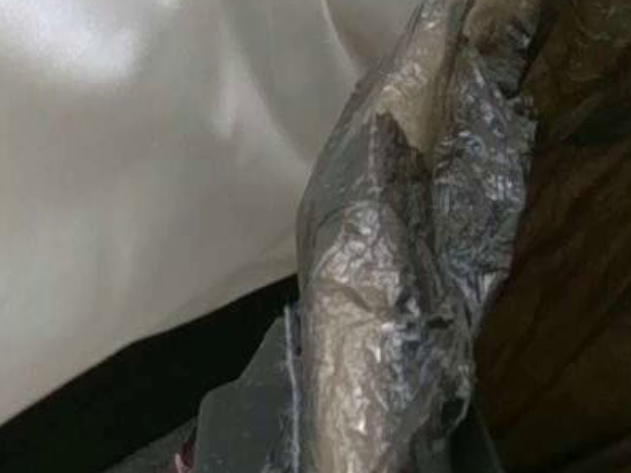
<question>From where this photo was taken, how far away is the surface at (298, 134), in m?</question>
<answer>around 0.226 metres</answer>
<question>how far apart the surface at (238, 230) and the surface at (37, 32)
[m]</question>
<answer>around 0.081 metres</answer>
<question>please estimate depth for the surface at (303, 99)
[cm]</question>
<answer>around 22.3 centimetres</answer>
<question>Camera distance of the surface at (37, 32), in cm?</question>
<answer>around 16.1 centimetres</answer>
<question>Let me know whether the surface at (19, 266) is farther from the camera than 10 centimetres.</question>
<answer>yes</answer>
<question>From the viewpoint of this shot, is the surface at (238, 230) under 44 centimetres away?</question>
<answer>yes</answer>
